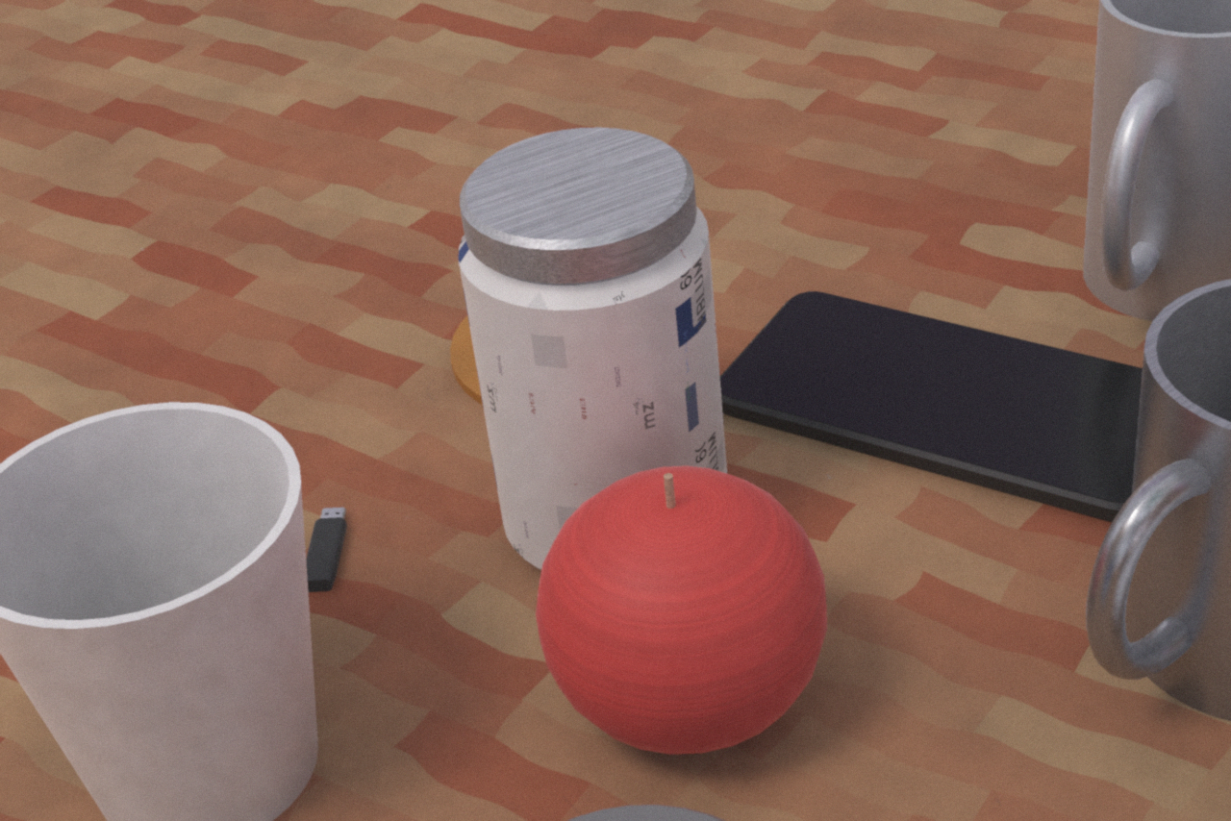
**Which has the lower depth value, the plug at (325, 549) or the jar at (589, 320)?**
Pretty sure it's the jar.

**Can you tell me which is farther away, the phone at (944, 400) or the mug at (1196, 524)?**
The phone lies farther out.

**Tell me: point (612, 721) or point (1139, 334), which is nearer the camera?**
Looks like point (612, 721).

**The mug at (1196, 524) from the plug at (325, 549), distance? Roughly is fine.**
I'd say 11 inches.

